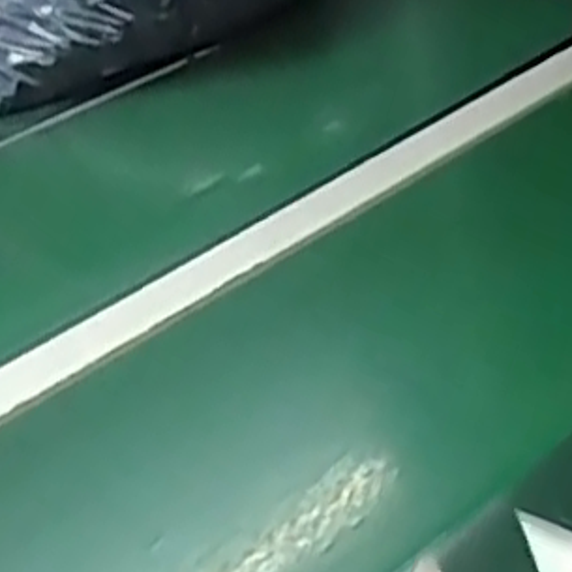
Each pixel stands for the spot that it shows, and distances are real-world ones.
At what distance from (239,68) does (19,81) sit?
19.5 centimetres

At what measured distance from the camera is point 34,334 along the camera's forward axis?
669 millimetres

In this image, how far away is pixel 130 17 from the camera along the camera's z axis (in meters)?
0.85

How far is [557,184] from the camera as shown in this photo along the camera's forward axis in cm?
76.2

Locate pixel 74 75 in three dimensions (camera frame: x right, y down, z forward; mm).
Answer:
(-165, -165, 883)

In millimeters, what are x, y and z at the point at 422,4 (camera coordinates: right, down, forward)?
(128, -263, 1006)

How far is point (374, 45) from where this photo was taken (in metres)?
1.00

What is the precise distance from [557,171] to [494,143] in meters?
0.06

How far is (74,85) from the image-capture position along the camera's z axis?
88.8 cm

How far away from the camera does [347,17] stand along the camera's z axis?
3.281ft

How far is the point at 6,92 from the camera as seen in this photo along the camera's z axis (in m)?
0.88

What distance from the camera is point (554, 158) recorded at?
752 mm

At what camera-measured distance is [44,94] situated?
2.903 feet

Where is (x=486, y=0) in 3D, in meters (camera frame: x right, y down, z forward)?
(0.189, -0.269, 1.007)
